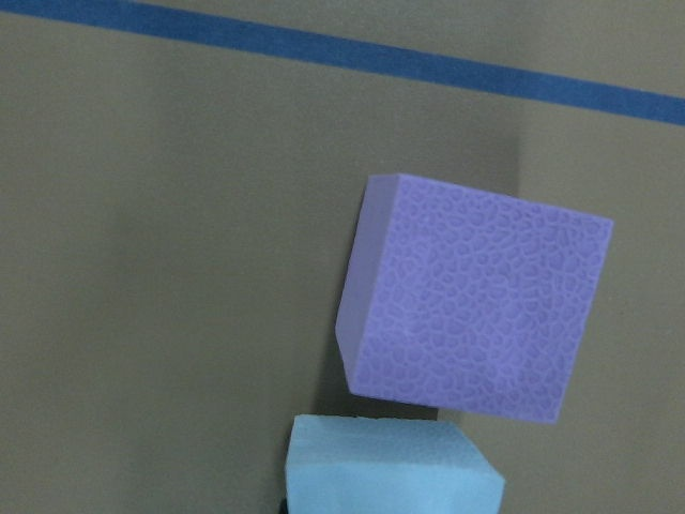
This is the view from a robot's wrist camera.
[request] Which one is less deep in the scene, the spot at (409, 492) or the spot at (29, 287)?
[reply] the spot at (409, 492)
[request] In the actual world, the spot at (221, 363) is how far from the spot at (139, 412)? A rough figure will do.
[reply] around 37 millimetres
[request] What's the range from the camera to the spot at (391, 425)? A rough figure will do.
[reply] around 172 millimetres
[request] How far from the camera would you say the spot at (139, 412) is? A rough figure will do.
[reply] around 190 millimetres
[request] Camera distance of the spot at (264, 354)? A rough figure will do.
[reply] around 191 millimetres
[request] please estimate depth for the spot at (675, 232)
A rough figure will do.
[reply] around 198 millimetres
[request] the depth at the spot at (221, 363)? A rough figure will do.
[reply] around 190 millimetres
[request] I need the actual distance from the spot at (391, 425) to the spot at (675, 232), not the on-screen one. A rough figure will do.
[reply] around 138 millimetres
